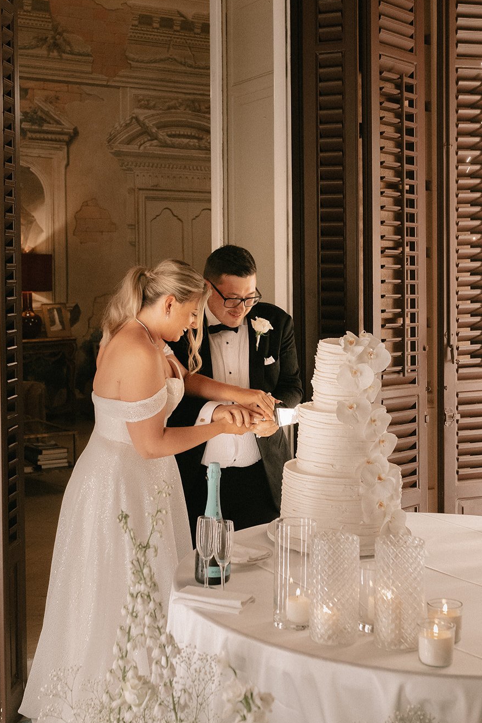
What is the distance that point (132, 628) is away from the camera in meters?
1.25

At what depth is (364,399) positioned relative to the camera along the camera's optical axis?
209 cm

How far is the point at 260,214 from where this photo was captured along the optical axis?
153 inches

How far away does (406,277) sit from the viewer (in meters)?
3.74

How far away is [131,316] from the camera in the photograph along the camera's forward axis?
283cm

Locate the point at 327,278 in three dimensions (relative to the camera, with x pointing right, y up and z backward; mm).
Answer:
(369, 354, -3668)

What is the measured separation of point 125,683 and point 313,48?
3.02m

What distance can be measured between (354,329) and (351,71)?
106 cm

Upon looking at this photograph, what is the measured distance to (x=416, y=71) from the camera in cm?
375

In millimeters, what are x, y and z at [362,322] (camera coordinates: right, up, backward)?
(511, 164, -3636)

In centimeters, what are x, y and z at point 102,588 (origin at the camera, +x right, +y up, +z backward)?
(-46, -75, -282)

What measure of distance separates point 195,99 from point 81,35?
1.51 m

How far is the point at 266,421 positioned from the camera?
291 centimetres

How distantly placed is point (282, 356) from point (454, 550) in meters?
1.22

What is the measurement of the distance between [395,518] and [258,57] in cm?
252

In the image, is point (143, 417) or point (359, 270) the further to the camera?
point (359, 270)

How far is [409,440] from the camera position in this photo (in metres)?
3.81

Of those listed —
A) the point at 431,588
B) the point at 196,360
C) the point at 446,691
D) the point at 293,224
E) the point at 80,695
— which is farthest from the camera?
the point at 293,224

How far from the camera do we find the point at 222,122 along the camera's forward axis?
160 inches

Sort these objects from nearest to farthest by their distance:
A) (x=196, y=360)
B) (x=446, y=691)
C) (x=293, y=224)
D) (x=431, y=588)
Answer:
(x=446, y=691) < (x=431, y=588) < (x=196, y=360) < (x=293, y=224)

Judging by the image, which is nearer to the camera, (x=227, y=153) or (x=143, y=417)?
(x=143, y=417)

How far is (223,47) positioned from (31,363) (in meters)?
5.93
